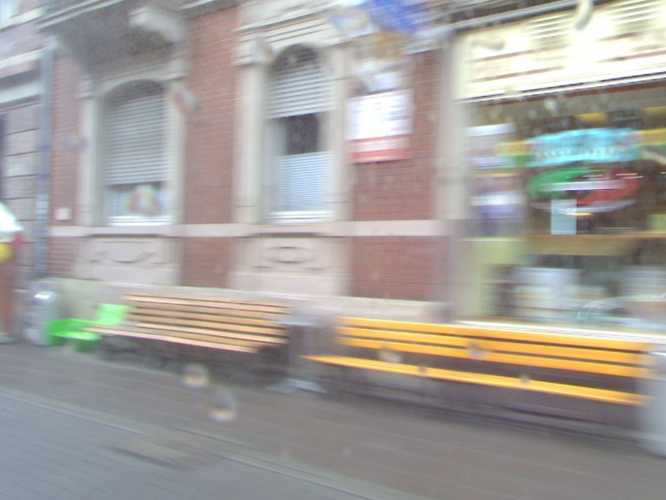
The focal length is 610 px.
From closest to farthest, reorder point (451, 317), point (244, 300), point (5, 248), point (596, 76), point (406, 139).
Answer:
point (596, 76)
point (451, 317)
point (406, 139)
point (244, 300)
point (5, 248)

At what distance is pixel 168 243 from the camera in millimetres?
8609

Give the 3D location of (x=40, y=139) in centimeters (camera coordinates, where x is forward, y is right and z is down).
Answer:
(1075, -460, -171)

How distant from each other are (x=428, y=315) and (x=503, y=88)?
7.10ft

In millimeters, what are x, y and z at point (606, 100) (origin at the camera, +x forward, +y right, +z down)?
(5331, 2531, -1333)

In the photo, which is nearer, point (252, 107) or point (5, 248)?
point (252, 107)

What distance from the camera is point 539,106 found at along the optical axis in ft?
19.0

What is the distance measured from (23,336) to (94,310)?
51.2 inches

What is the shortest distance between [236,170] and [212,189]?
1.64 feet

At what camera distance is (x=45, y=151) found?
420 inches

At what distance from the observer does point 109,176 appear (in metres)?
9.99

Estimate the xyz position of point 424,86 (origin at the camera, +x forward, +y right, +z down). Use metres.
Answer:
(6.03, 0.92, -1.57)

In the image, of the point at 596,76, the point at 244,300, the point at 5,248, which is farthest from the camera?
the point at 5,248

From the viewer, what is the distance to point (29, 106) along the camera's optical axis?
1095 centimetres

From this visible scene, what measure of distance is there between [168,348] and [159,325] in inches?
18.3

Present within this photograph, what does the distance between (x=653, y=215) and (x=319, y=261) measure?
14.3 ft

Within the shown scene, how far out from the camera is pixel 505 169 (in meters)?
6.06

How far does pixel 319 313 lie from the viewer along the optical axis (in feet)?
22.1

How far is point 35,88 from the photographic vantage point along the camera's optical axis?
429 inches

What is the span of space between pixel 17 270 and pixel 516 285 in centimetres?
774

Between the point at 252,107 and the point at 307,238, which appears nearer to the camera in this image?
the point at 307,238

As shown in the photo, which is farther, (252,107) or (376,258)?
(252,107)

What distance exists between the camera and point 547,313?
227 inches
